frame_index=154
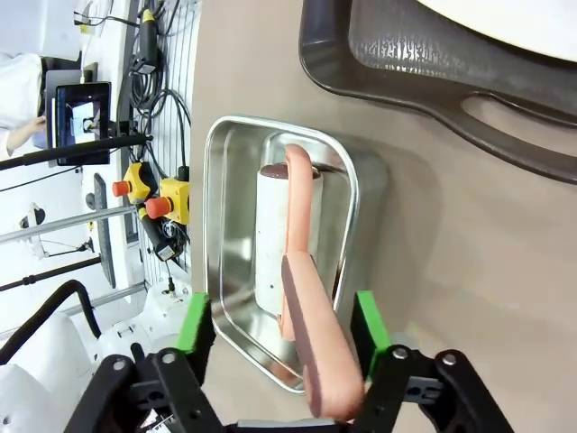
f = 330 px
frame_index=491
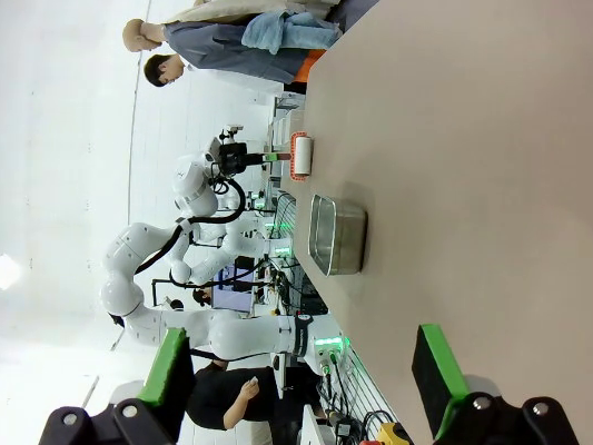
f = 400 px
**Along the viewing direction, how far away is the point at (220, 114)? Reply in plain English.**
The distance between the lens and the point at (220, 114) is 4772 mm.

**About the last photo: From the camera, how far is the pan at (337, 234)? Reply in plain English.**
Measured from the camera, the pan at (337, 234) is 612 mm away.

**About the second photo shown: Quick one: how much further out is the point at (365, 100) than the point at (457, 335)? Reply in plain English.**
Behind the point at (457, 335), at a greater camera distance, sits the point at (365, 100), by 313 mm.

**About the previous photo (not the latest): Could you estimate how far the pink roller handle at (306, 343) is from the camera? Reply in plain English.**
The pink roller handle at (306, 343) has a depth from the camera of 125 mm.

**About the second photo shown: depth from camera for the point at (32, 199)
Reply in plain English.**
The camera is separated from the point at (32, 199) by 4297 mm.

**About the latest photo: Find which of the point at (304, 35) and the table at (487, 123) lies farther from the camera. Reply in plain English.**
Of the point at (304, 35) and the table at (487, 123), the more distant from the viewpoint is the point at (304, 35).

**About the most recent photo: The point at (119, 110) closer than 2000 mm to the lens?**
No

